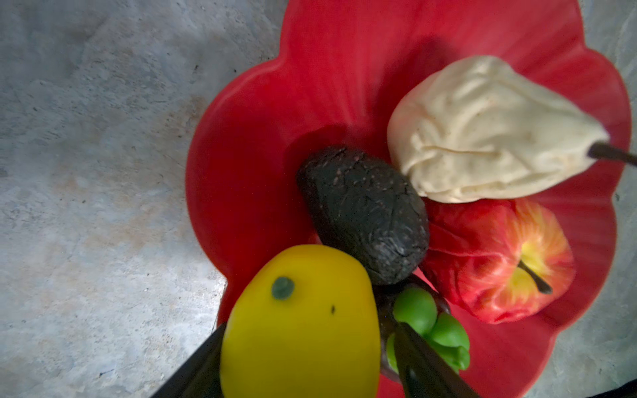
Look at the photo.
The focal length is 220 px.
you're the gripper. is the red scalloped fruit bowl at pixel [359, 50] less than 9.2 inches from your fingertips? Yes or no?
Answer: yes
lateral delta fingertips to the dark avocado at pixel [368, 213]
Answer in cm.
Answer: right 2.5 centimetres
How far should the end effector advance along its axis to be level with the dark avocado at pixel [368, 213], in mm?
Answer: 30 millimetres
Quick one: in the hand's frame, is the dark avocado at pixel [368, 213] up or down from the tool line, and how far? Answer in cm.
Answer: up 3.6 centimetres
